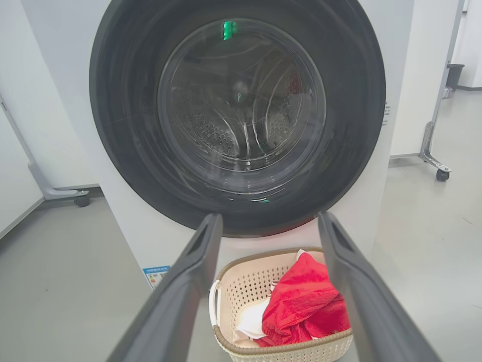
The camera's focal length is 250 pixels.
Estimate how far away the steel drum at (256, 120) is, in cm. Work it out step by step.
Physical size ≈ 28.6 cm
Edges: (185, 39), (298, 167)
Size in pixels = sqrt((298 - 185)^2 + (167 - 39)^2) = 171 px
Distance = focal length * physical size / size in pixels = 250 * 28.6 / 171 = 41.8 cm
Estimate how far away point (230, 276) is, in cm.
52.3
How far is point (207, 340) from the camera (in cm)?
52.3
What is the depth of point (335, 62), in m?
0.371
